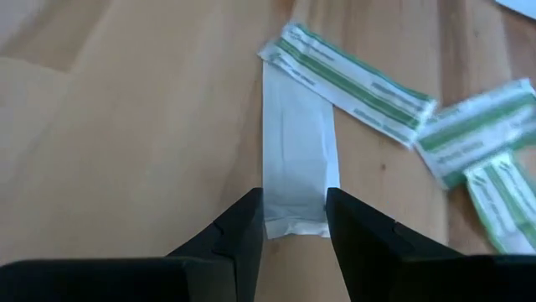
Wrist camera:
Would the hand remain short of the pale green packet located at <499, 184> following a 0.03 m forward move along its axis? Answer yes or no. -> No.
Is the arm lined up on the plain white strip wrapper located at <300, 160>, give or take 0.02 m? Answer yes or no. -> Yes.
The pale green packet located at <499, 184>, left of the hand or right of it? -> Right.
